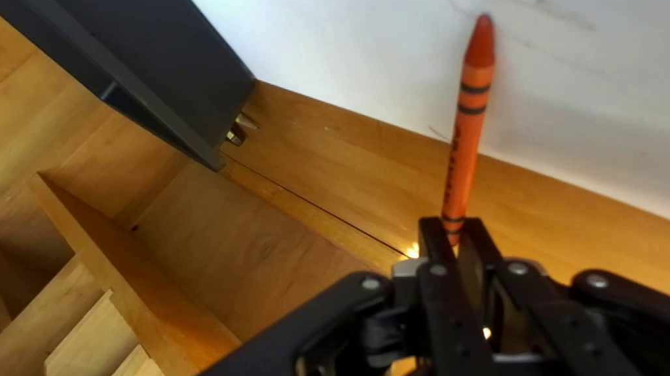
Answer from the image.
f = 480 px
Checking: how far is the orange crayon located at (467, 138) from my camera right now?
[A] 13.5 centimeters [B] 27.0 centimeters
A
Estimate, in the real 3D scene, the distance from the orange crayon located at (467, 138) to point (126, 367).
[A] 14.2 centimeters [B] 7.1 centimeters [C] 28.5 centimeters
C
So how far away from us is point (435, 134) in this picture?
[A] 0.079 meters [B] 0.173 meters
B
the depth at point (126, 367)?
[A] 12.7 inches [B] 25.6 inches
A
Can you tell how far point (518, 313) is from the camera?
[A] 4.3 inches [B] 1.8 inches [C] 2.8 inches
A
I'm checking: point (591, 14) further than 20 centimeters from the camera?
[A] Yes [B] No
B
